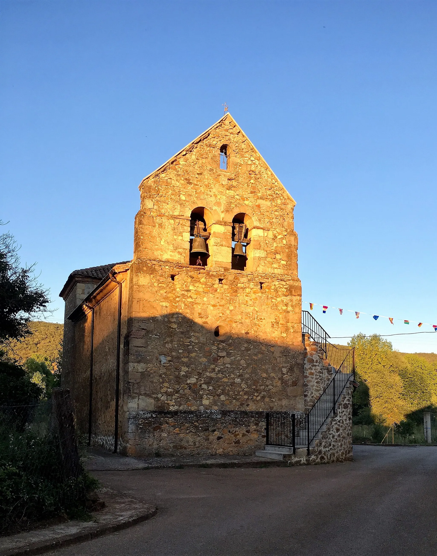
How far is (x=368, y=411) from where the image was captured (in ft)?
162

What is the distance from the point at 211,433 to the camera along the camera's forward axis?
51.4 feet

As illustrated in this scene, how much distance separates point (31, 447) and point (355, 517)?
15.3 feet

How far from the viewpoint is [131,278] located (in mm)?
15914

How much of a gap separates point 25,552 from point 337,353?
62.1 feet

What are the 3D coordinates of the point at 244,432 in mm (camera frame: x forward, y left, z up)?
(16094, -777, -4558)

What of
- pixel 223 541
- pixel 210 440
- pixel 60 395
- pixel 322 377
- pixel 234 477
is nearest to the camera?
pixel 223 541

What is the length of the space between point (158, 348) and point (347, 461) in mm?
6552

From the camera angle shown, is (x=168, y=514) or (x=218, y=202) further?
(x=218, y=202)

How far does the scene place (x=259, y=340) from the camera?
55.7ft

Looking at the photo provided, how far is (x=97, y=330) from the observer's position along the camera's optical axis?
19984 millimetres

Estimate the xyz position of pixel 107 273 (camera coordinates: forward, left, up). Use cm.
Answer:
(1716, 348, 13)

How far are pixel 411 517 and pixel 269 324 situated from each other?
9.71m

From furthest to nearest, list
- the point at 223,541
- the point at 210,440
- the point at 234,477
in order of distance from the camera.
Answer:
the point at 210,440 → the point at 234,477 → the point at 223,541

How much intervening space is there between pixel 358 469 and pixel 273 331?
4874 millimetres

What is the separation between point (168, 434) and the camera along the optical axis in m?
15.1

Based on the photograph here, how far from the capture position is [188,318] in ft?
52.7

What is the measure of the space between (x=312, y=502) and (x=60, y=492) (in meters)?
4.05

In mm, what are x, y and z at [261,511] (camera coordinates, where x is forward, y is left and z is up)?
(8086, -634, -3457)

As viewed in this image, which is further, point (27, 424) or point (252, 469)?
point (252, 469)

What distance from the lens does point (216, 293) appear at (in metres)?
16.6

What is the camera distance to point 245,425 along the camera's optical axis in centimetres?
1614

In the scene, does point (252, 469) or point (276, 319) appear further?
point (276, 319)
